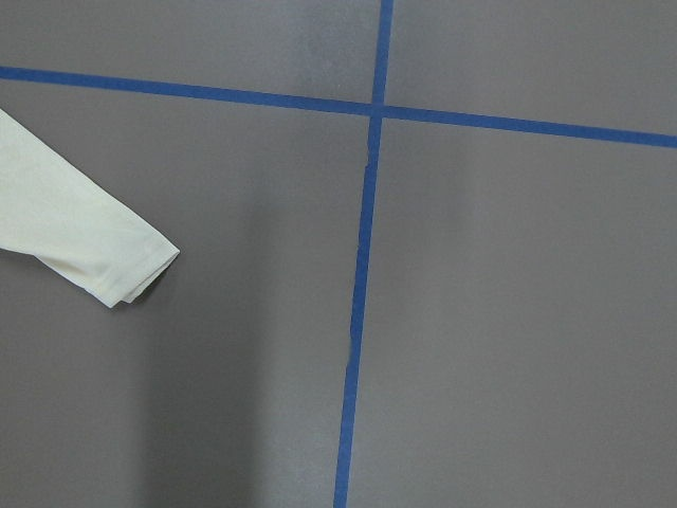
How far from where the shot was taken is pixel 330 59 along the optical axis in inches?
15.42

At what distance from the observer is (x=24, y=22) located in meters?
0.386

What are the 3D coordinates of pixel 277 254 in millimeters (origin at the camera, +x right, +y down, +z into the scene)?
(-48, 2, 381)

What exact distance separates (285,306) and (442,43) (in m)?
0.245

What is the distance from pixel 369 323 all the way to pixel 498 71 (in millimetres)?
228

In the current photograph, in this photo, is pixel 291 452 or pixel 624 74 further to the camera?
pixel 624 74

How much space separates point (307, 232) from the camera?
383mm

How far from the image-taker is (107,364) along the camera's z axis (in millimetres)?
372

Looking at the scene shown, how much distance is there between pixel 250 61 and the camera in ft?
1.278

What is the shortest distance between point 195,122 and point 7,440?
0.280m

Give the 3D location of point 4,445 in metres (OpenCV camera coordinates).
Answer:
(-0.251, 0.145, 0.365)

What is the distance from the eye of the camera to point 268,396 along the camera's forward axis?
1.226 ft

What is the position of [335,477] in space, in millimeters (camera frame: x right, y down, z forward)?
(-3, 171, 372)

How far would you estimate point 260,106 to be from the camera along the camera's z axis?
1.272 feet

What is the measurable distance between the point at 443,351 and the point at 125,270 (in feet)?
0.821

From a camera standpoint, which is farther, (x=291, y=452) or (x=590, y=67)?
(x=590, y=67)

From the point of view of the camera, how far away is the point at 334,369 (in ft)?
1.235

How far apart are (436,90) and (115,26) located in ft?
0.854

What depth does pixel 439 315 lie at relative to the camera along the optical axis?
1.253 feet

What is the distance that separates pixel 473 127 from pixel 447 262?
111 millimetres
